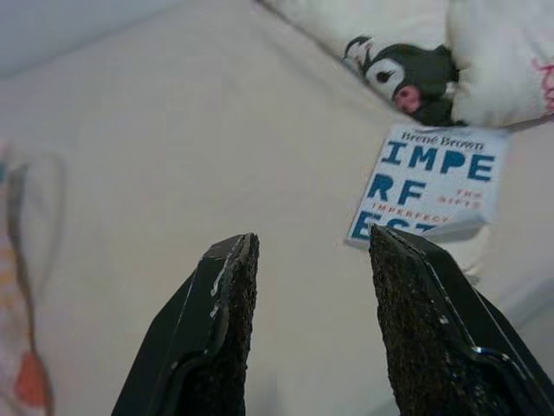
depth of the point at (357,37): 532 mm
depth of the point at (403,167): 429 mm
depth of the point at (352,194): 429 mm
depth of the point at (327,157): 465 mm
